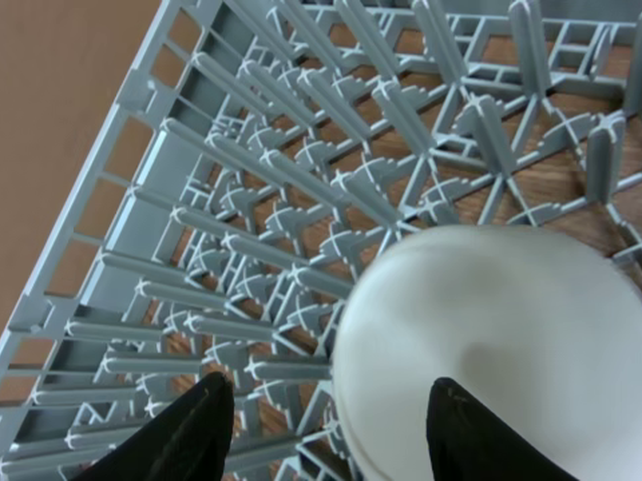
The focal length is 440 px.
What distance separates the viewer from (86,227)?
34.9 cm

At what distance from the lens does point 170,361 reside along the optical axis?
331 mm

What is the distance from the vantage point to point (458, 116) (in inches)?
10.30

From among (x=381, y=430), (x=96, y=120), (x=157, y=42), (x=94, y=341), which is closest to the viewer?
(x=381, y=430)

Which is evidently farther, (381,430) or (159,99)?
(159,99)

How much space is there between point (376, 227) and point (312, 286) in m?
0.057

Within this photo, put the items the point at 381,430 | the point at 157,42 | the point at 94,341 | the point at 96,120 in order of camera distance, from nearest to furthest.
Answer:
the point at 381,430, the point at 157,42, the point at 94,341, the point at 96,120

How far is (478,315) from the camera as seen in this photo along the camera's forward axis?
13.7cm

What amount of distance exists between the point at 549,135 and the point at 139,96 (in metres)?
0.295

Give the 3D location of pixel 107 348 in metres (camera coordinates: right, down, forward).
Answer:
(-0.185, 0.094, 0.381)

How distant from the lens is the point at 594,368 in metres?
0.121

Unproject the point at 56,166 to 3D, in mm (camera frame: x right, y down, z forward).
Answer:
(-245, -69, 406)

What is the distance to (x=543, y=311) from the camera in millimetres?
129

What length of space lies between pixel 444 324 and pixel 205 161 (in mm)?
299

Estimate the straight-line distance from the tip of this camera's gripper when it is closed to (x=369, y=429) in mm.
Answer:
70

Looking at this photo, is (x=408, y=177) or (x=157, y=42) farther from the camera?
(x=157, y=42)

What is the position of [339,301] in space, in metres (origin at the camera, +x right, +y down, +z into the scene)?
(0.012, 0.040, 0.287)

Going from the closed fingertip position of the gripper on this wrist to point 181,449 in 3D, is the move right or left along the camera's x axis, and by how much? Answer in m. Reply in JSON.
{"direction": "left", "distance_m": 0.023}

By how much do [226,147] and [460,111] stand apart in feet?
0.511

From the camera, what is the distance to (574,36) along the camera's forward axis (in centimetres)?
24.9

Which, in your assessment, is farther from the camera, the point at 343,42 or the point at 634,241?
the point at 343,42

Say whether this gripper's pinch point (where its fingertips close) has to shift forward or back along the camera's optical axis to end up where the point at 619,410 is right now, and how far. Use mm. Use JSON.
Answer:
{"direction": "forward", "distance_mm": 23}

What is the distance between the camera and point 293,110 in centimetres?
32.5

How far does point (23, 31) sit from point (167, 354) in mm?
287

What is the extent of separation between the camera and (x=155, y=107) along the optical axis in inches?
13.98

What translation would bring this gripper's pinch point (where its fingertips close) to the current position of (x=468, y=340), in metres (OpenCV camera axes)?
(0.045, -0.002, 0.041)

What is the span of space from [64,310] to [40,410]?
9.0 cm
